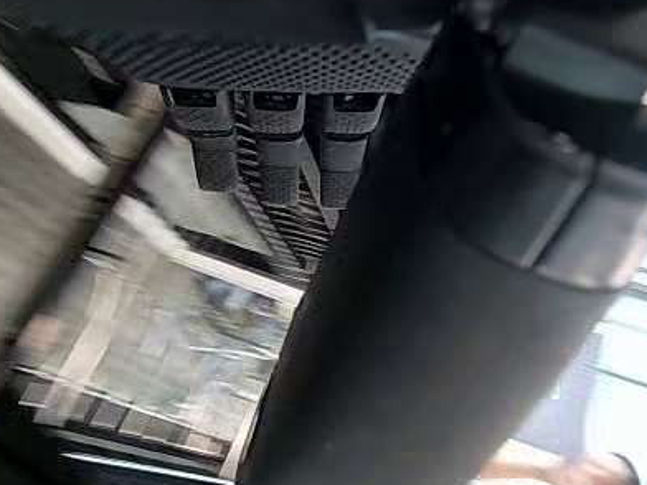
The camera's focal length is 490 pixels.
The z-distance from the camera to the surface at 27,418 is 0.300 metres.
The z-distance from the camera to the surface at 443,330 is 0.051 metres.
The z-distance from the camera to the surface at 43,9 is 0.055 metres.
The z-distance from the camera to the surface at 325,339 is 0.062 metres.
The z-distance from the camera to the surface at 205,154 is 0.150 metres.
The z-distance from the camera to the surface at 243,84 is 0.089 metres.
